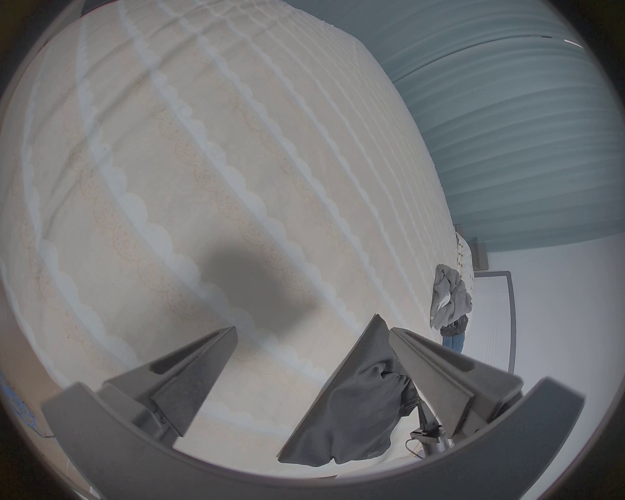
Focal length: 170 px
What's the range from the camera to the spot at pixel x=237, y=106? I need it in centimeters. 13.2 centimeters
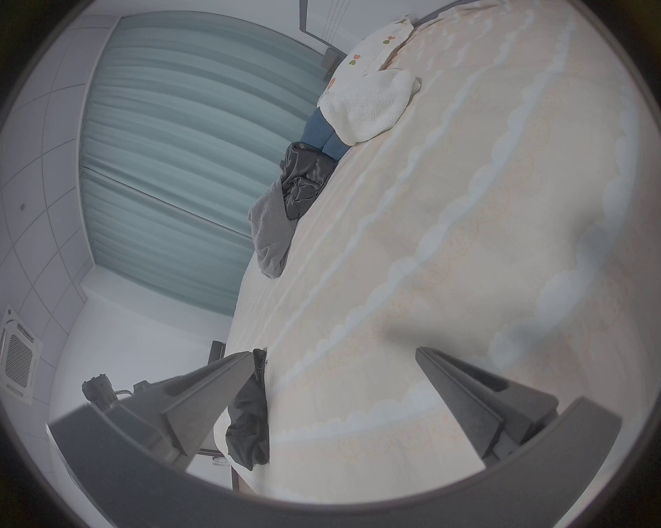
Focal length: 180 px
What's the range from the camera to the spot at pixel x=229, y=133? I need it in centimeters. 105.8 centimeters
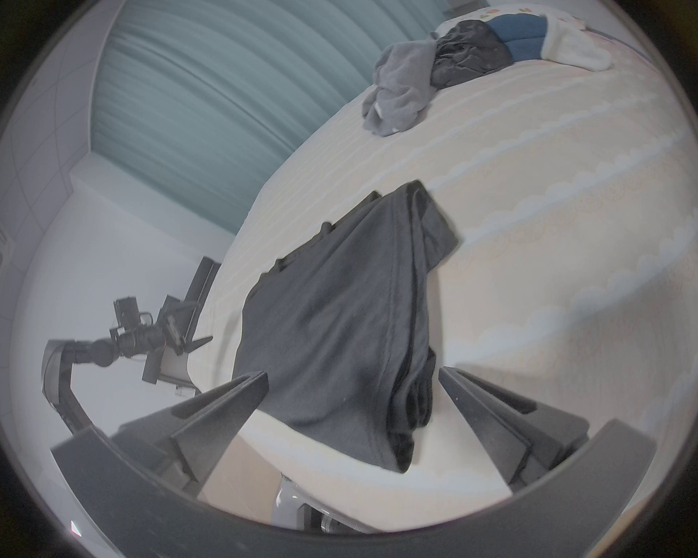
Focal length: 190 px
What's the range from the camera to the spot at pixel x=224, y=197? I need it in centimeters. 174.2 centimeters
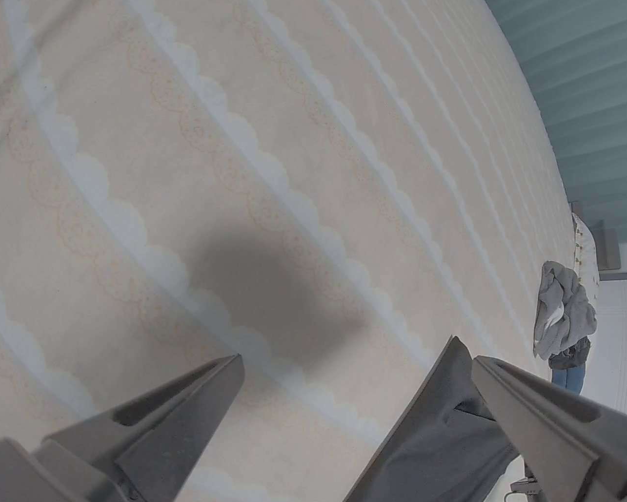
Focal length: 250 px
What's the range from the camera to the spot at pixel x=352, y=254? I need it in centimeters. 17.0 centimeters
